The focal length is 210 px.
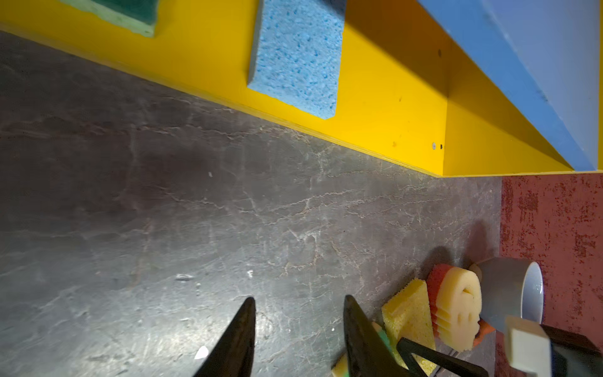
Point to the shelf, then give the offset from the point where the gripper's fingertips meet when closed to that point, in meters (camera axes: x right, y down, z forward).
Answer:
(391,97), offset (0.108, -0.148, 0.153)

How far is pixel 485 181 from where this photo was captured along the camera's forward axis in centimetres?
42.6

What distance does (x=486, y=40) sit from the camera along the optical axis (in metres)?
0.08

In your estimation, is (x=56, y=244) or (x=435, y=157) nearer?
(x=56, y=244)

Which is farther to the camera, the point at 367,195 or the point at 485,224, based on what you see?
the point at 485,224

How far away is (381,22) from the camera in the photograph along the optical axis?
0.780ft

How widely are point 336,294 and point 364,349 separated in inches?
6.54

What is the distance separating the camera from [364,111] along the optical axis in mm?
225

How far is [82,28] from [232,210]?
0.13 m

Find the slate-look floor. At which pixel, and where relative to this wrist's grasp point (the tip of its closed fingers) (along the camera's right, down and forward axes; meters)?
[195,212], offset (-0.074, -0.034, 0.058)

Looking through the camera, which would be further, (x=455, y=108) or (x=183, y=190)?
(x=455, y=108)

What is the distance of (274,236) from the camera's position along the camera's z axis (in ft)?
0.60

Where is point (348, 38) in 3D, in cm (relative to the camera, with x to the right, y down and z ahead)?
(4.9, -13.9, 21.3)

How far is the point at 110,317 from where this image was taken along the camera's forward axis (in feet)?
0.42

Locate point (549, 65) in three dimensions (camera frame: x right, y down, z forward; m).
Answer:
(0.125, -0.057, 0.106)

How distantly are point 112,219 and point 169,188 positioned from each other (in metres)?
0.03

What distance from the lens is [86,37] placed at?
114 mm

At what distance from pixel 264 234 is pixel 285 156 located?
66 millimetres

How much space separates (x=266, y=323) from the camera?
0.591 feet
